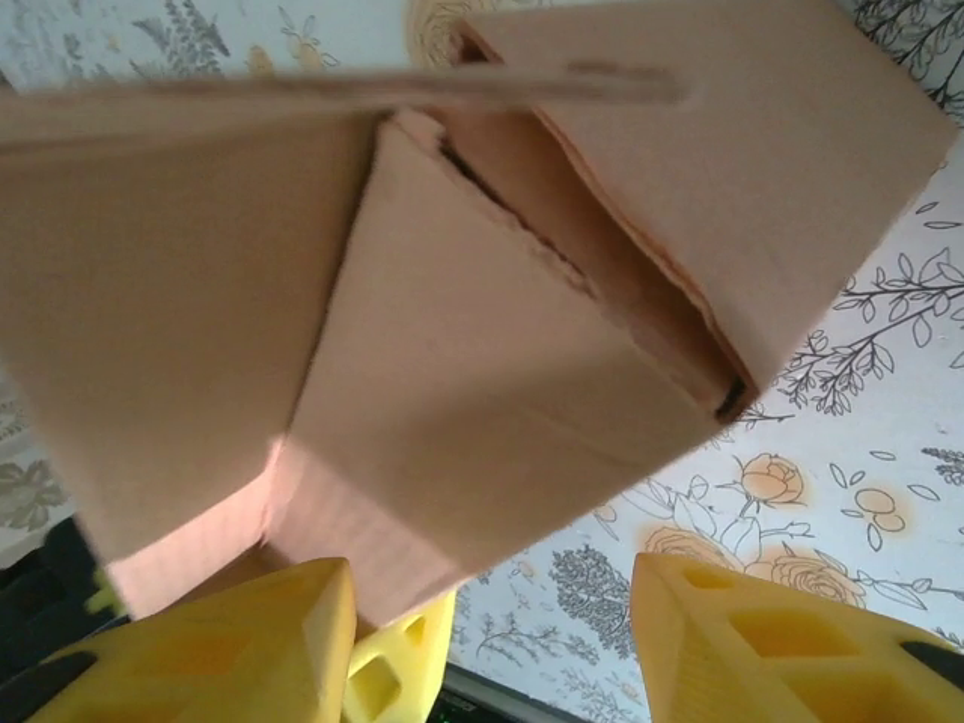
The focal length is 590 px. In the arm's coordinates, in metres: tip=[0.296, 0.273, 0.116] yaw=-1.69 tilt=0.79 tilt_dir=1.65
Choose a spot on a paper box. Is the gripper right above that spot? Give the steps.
Paper box: pixel (366, 345)
Going straight down, the gripper lands at: (761, 341)
Error right in the picture ≈ -0.010 m
Error up in the picture ≈ 0.046 m
Picture right, in the arm's axes = (cos(yaw), sin(yaw)) = (cos(-1.69), sin(-1.69)) = (-0.119, -0.993)
Picture up, in the arm's axes = (-sin(yaw), cos(yaw)) = (0.993, -0.119)
Move = error right * picture right + error up * picture up = -0.010 * (-0.119, -0.993) + 0.046 * (0.993, -0.119) = (0.047, 0.004) m
Target = tip + move = (0.296, 0.273) + (0.047, 0.004) = (0.343, 0.277) m
Distance to move = sqrt(0.047^2 + 0.004^2) = 0.047 m
Lined up (within 0.02 m)? 0.047 >= 0.02, so no
